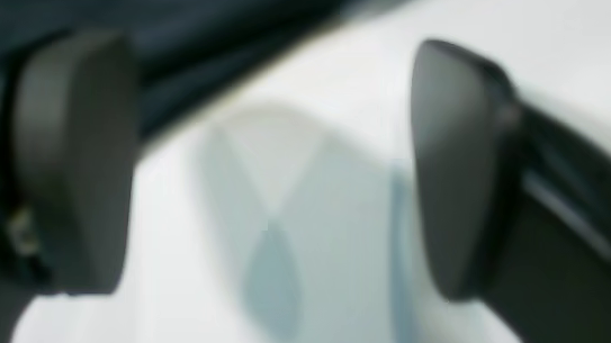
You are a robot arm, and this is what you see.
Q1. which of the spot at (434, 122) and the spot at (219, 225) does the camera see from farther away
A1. The spot at (219, 225).

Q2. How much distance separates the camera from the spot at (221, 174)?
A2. 132 mm.

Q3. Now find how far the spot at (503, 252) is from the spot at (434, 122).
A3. 24 mm.

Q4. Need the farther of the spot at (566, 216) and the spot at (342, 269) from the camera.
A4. The spot at (342, 269).

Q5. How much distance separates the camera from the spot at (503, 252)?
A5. 88 mm.

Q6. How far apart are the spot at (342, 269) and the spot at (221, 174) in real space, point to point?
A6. 32 mm.

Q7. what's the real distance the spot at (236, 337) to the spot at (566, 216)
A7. 76 mm.

